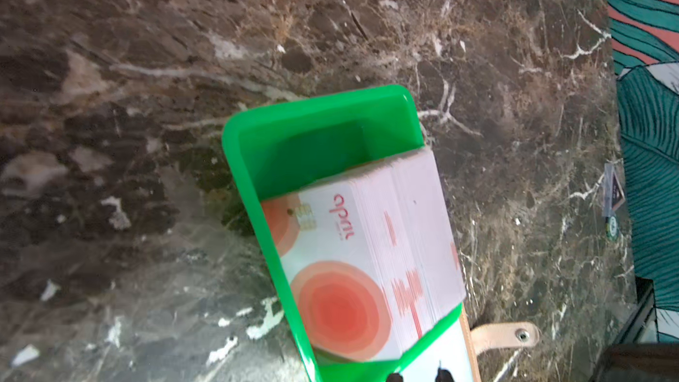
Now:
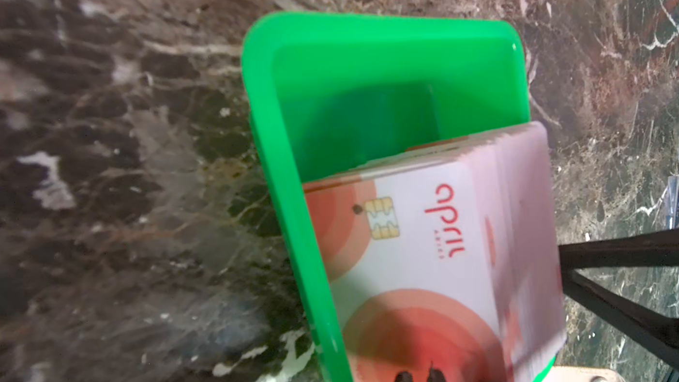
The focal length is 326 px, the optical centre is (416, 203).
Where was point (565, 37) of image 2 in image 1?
[481, 65]
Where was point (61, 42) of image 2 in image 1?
[118, 133]
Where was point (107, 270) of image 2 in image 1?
[151, 262]
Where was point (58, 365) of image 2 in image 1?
[128, 317]
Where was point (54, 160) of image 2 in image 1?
[118, 200]
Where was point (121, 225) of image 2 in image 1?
[157, 235]
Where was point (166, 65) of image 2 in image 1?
[176, 137]
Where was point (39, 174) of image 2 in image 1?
[111, 209]
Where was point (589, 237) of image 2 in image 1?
[519, 221]
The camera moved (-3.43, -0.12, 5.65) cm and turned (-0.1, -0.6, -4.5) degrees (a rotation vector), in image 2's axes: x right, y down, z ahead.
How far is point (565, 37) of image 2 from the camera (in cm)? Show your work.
Match in image 1: (481, 65)
Lens distortion: small, but non-square pixels can throw off triangulation
Depth ≈ 22.0 cm
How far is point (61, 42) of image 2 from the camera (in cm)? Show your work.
Match in image 1: (118, 133)
Lens distortion: small, but non-square pixels can throw off triangulation
Depth ≈ 7.2 cm
